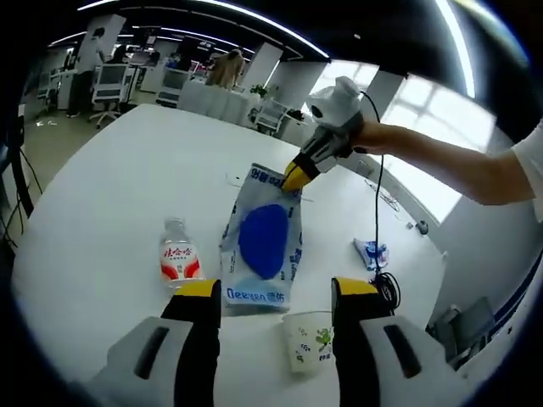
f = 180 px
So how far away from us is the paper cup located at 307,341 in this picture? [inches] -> Roughly 6.2in
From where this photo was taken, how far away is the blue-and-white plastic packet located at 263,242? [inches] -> Roughly 10.0in
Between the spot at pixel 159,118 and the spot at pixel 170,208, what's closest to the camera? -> The spot at pixel 170,208
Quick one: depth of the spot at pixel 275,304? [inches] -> Roughly 8.9in
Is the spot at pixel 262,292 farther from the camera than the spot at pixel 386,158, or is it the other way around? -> The spot at pixel 386,158
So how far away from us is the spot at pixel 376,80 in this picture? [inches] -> Roughly 93.4in
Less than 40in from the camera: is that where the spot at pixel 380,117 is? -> No
